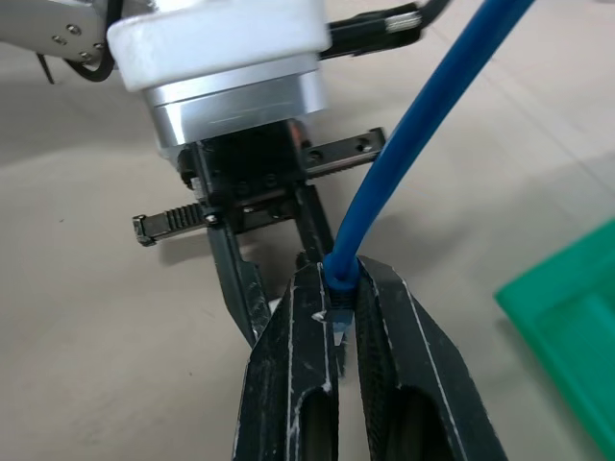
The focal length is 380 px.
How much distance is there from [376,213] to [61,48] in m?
0.179

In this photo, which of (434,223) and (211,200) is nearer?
(211,200)

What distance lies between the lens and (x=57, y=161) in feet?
0.636

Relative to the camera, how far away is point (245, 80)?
0.302 feet

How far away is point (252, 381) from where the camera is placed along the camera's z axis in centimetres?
6.3

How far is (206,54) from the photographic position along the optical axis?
8.6 cm

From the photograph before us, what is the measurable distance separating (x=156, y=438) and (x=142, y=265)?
0.069 metres

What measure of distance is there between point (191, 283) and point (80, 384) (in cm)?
5.4

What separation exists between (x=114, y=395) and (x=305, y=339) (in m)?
0.106

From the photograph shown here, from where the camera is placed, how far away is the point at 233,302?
13.2cm

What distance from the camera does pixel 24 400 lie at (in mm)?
134

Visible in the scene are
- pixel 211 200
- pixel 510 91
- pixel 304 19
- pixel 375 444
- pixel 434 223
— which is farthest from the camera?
pixel 510 91

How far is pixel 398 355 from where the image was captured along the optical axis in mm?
63

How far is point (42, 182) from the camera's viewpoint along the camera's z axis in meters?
0.186

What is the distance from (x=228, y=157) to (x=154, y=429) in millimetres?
98

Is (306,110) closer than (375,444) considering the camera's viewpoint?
No

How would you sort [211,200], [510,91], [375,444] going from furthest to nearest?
[510,91] → [211,200] → [375,444]

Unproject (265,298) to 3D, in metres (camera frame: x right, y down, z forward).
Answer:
(-0.013, 0.024, 0.133)

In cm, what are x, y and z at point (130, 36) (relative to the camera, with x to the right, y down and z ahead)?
(-3.8, -4.3, 8.3)

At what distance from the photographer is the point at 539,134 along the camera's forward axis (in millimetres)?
226

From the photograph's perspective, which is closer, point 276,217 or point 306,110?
point 306,110

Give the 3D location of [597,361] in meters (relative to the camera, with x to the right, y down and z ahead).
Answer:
(0.096, 0.043, 0.123)

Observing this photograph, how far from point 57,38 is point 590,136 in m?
0.292
